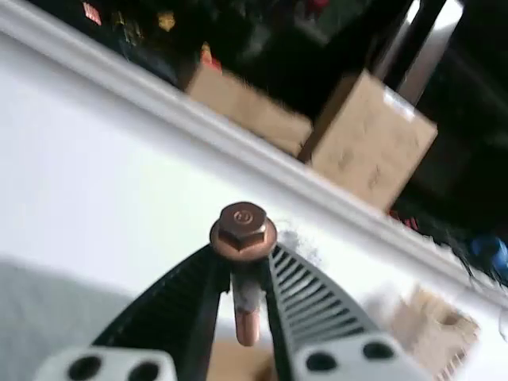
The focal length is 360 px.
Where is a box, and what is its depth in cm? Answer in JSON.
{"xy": [369, 140], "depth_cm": 61.3}
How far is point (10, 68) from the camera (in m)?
0.38
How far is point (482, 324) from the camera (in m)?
0.72
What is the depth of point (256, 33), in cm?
86.5
